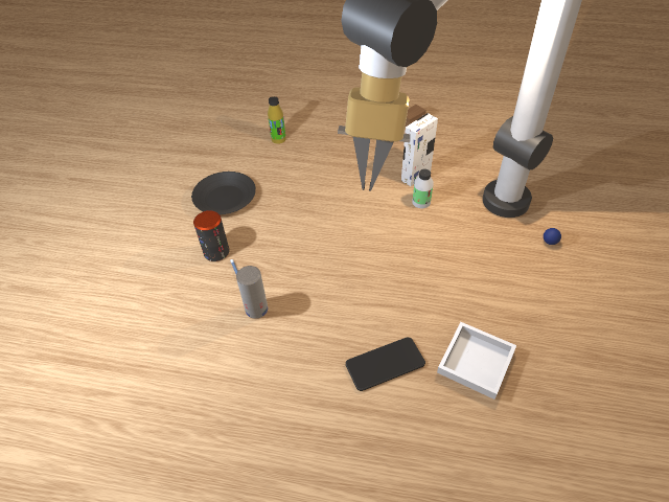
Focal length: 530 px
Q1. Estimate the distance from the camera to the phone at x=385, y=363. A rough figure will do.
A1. The phone at x=385, y=363 sits 1.1 m from the camera.

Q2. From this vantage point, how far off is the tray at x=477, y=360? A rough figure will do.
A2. Measured from the camera, the tray at x=477, y=360 is 1.1 m away.

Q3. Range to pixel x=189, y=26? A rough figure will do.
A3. From the lens, pixel x=189, y=26 is about 2.2 m away.

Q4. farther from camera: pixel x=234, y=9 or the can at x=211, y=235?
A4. Of the two, pixel x=234, y=9 and the can at x=211, y=235, the farther is pixel x=234, y=9.

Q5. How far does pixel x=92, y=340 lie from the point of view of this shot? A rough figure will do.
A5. From where the picture was taken, pixel x=92, y=340 is about 1.2 m away.

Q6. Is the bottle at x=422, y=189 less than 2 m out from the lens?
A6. Yes

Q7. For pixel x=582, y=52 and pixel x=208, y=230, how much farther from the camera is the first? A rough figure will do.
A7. Along the viewing axis, pixel x=582, y=52 lies beyond pixel x=208, y=230 by 0.7 m.

